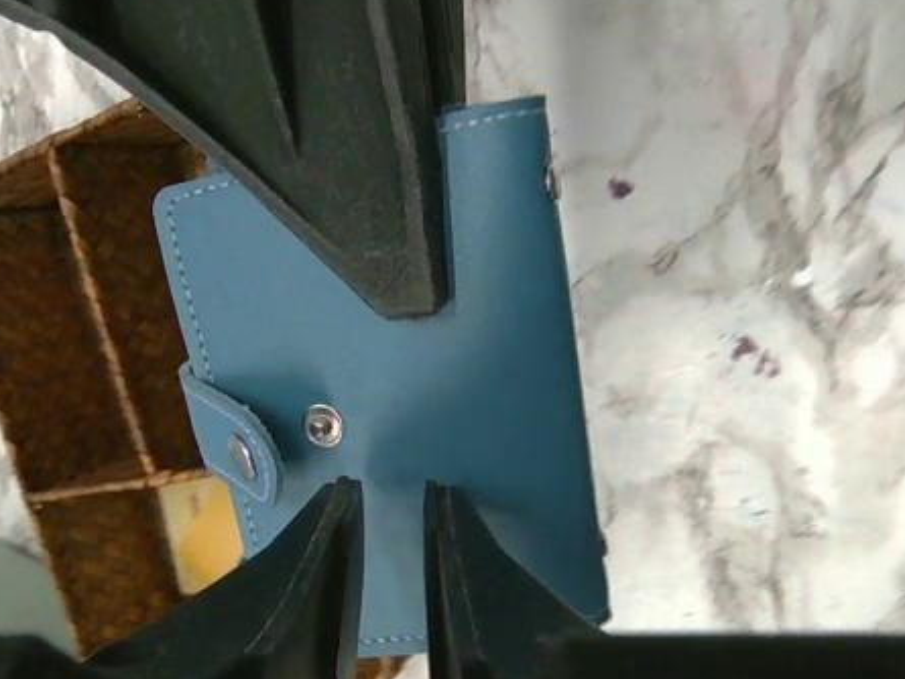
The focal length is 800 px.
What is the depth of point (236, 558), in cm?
44.6
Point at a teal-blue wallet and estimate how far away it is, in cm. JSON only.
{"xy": [460, 395], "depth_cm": 14.8}
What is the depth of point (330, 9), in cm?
12.8
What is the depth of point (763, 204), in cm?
29.4
